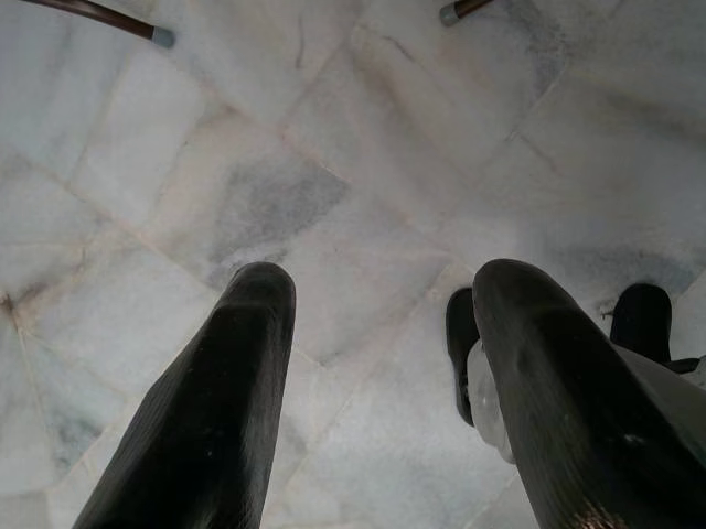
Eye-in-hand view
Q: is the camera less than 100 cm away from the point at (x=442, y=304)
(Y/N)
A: Y.
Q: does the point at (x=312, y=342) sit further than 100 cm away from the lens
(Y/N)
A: N.
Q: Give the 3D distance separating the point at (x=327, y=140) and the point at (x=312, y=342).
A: 30.0 cm.
